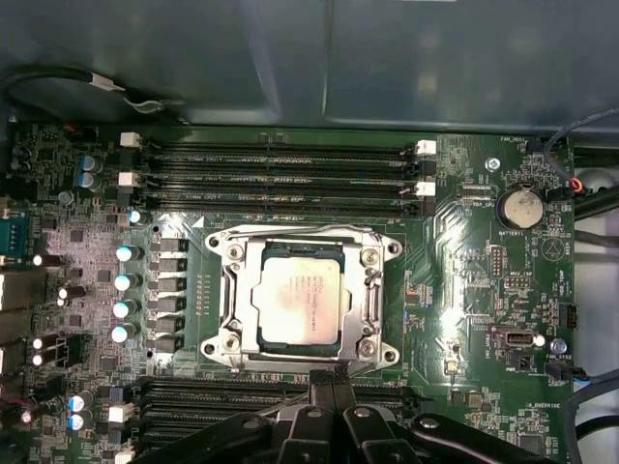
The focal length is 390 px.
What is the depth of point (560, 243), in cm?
20.1
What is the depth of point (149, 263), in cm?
20.2
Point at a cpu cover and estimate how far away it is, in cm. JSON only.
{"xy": [359, 303], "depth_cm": 19.3}
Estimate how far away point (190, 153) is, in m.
0.203
